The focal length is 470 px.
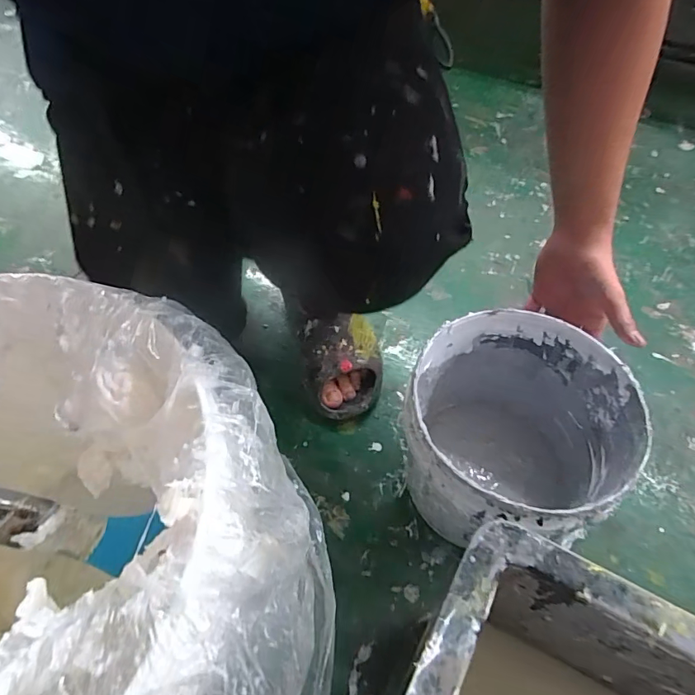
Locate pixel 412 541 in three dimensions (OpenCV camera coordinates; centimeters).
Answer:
(7.8, 23.2, 56.0)

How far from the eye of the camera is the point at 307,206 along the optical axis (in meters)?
0.252

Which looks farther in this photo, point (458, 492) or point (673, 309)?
point (673, 309)

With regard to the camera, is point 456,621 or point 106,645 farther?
point 456,621

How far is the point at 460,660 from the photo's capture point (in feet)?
0.712

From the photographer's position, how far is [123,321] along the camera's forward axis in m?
0.267

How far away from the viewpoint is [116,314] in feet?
0.890

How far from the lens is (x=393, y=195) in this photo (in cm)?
24.7

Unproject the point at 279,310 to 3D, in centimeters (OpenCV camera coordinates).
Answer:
(-11.3, -6.1, 77.2)

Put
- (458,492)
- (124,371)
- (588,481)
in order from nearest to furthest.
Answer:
(124,371), (458,492), (588,481)

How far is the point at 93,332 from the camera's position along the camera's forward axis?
271 mm

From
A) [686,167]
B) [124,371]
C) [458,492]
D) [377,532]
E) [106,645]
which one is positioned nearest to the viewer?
[106,645]

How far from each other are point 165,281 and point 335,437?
11.62 inches

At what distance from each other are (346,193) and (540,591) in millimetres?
237

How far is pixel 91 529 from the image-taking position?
1.020ft

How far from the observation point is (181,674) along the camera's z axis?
175 millimetres

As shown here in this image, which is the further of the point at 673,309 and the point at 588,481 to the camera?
the point at 673,309

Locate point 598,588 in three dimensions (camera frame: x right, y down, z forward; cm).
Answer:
(12.6, 12.0, 23.4)

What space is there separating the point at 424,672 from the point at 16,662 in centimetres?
17.5

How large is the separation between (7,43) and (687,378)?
6.647ft

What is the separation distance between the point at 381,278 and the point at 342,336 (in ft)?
1.259

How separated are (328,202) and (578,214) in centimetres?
33.9

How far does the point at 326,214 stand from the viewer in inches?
9.86
